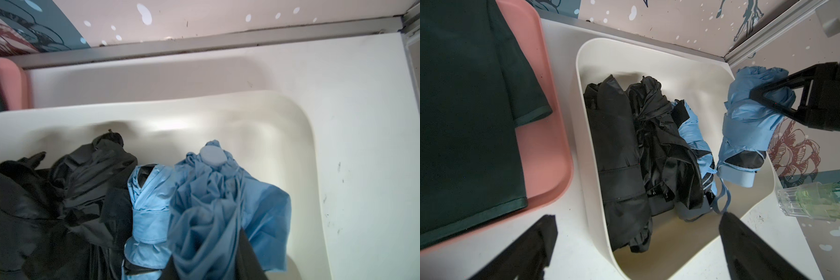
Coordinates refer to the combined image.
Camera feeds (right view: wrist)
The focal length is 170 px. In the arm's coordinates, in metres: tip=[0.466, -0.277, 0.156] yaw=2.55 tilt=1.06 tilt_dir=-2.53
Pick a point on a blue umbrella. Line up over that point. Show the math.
Blue umbrella: at (746, 117)
Spot straight below the gripper: (598, 220)
Offset right in the image ≈ 0.188 m
Offset up in the image ≈ 0.122 m
Image right, in the arm's axes = (cos(yaw), sin(yaw)) = (cos(2.55), sin(2.55)) = (-0.830, 0.558)
Image up, in the arm's axes = (-sin(yaw), cos(yaw)) = (-0.558, -0.830)
Move = offset right · image right + offset up · image up = 0.188 · (-0.830, 0.558) + 0.122 · (-0.558, -0.830) = (-0.224, 0.004) m
Target = tip + move = (0.466, -0.277) + (-0.224, 0.004) = (0.242, -0.273) m
Length of the move = √((-0.224)² + 0.004²) = 0.224 m
Lined up already (within 0.02 m)? 0.224 ≥ 0.02, so no
